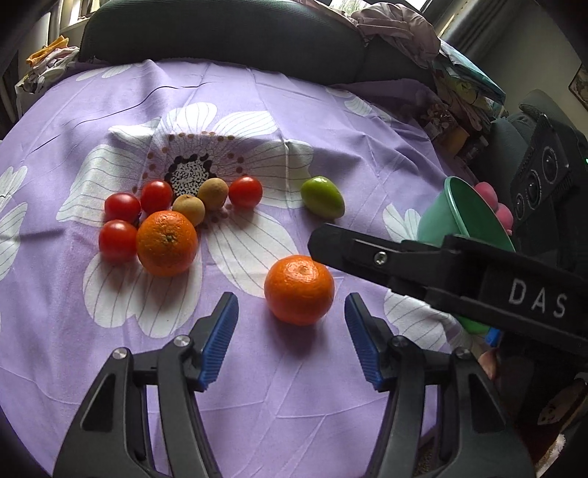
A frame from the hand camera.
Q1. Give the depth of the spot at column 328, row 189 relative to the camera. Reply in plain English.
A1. It's roughly 19.3cm from the lens.

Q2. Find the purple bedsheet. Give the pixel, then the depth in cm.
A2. column 330, row 120, 32.7cm

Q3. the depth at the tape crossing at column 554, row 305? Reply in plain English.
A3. I don't see any tape crossing in this image.

